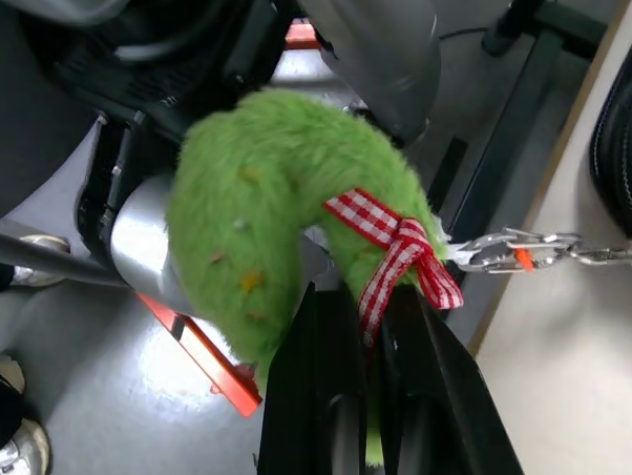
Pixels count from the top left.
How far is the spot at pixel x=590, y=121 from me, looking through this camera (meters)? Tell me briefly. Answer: Approximately 0.160 m.
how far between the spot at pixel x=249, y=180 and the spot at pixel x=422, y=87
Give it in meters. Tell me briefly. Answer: I get 0.412 m.
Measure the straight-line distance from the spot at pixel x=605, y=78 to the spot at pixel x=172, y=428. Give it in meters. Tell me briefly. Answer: roughly 0.957 m
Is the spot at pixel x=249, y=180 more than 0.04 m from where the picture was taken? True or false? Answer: True.
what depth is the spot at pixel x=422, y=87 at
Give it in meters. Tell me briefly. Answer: About 0.448 m.
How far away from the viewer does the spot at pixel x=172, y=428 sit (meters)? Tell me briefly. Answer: About 0.879 m from the camera.
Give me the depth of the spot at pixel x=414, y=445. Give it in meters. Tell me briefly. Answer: It's 0.065 m away.
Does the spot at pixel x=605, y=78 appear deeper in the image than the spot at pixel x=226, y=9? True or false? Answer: False.
